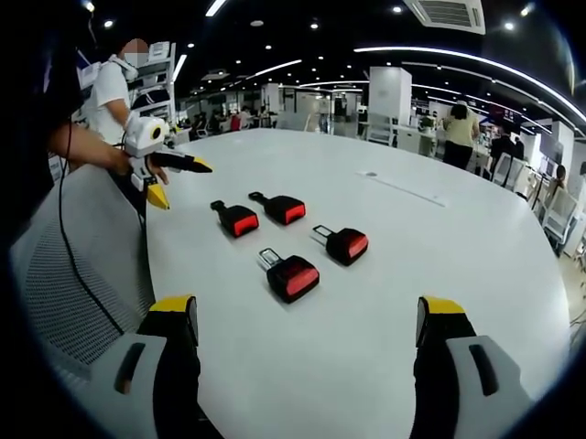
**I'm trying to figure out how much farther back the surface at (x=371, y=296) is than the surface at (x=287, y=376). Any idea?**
3 inches

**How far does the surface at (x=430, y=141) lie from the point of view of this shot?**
118 inches

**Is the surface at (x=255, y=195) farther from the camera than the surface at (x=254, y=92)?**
No

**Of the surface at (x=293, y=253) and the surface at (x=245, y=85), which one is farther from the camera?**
The surface at (x=245, y=85)

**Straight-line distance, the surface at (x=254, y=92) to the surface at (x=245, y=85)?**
17 inches

